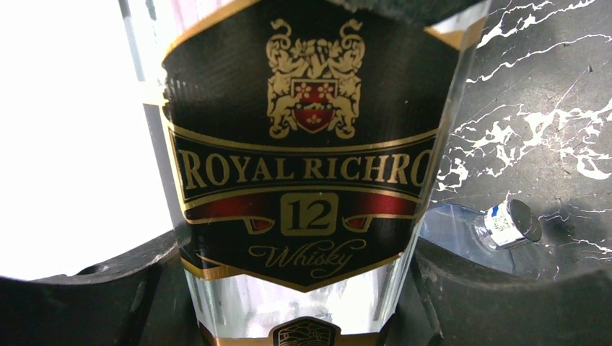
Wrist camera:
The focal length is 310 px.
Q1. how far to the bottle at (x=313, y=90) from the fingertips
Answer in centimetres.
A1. 10.2

